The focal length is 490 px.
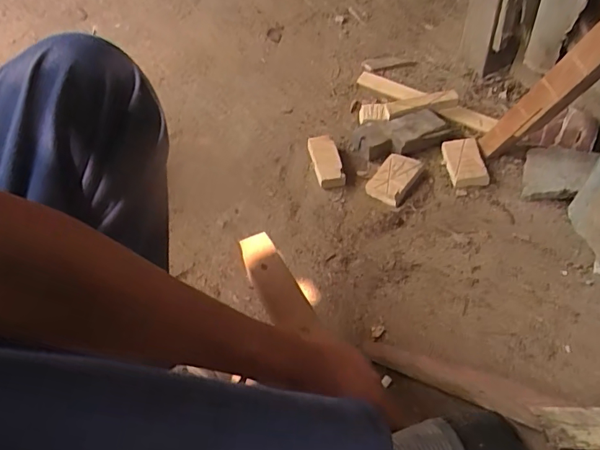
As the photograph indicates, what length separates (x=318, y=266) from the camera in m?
0.71

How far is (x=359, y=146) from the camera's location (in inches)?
34.42

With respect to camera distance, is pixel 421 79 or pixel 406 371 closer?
pixel 406 371

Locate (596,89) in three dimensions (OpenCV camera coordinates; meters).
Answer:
(0.478, -0.218, 0.796)

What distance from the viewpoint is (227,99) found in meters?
0.97

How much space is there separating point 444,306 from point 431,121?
343mm

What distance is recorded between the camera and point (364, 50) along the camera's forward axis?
1064 millimetres

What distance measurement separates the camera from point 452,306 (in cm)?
65.9

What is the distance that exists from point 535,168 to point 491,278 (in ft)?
0.73

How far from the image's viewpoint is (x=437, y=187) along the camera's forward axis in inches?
31.75

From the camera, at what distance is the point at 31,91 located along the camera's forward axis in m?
0.34

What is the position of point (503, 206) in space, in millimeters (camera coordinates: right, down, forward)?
(316, -29, 769)

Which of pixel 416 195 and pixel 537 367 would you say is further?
pixel 416 195

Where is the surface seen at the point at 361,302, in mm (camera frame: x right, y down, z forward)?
(83, 105, 671)

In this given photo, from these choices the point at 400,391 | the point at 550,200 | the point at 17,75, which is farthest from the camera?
the point at 550,200

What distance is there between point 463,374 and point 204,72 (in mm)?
785

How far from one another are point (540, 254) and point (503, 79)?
394mm

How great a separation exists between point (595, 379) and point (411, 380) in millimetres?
217

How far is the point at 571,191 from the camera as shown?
2.443 ft

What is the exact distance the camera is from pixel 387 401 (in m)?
0.56

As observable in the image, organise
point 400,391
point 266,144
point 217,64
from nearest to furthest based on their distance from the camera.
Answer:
point 400,391
point 266,144
point 217,64

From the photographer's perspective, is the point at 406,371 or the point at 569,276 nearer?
the point at 406,371

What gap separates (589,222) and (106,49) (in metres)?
0.63
